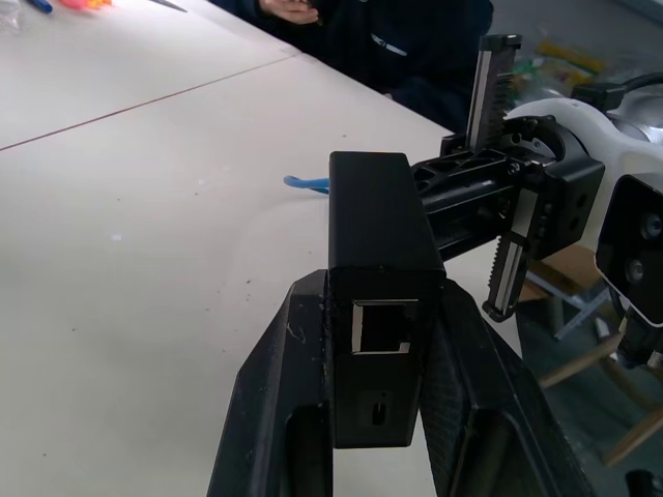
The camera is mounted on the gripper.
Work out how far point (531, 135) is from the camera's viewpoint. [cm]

15.3 cm

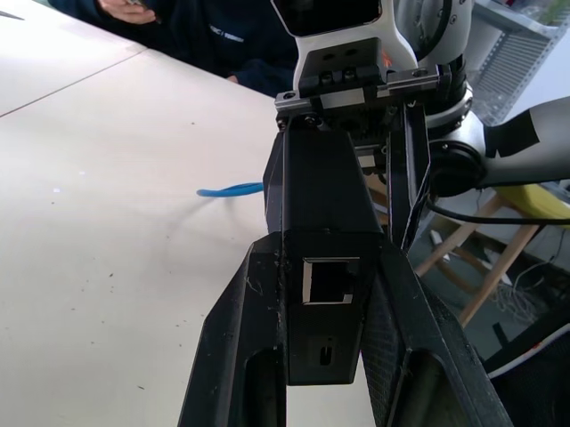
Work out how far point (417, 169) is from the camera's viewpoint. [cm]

12.5 cm

